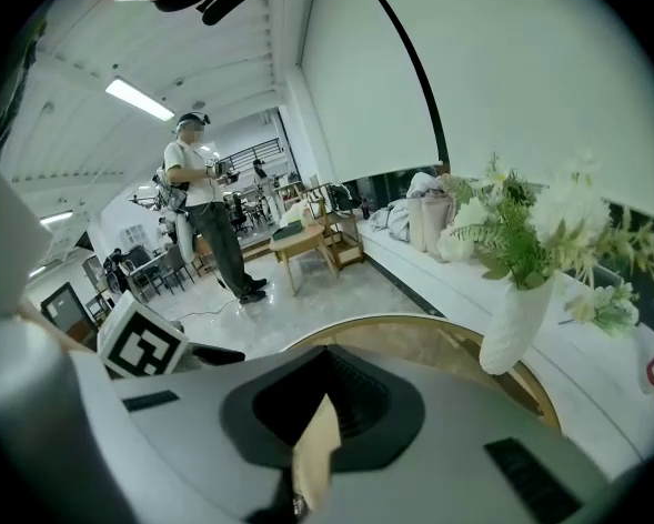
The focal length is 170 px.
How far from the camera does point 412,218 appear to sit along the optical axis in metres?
0.704

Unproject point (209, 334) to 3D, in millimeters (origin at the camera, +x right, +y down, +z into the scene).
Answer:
(-1112, 689, 1325)

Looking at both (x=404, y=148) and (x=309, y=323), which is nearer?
(x=404, y=148)

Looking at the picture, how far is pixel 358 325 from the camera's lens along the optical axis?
42.1 centimetres

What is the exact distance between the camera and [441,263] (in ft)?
2.073

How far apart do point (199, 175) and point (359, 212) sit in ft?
4.915

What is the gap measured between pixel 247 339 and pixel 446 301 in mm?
1336

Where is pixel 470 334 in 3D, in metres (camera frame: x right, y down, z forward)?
(0.301, 0.153, 0.275)

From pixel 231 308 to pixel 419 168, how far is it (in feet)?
6.687

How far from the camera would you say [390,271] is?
121.2cm

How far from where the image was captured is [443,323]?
0.328 m

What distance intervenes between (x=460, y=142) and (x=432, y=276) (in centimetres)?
61.5

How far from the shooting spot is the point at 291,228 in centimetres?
160.9

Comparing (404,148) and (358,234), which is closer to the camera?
(404,148)

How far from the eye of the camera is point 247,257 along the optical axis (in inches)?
118.11

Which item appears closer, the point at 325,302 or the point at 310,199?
the point at 325,302

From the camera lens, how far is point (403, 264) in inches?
38.76

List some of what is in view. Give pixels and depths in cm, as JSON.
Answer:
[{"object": "person", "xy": [204, 194], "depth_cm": 109.2}]
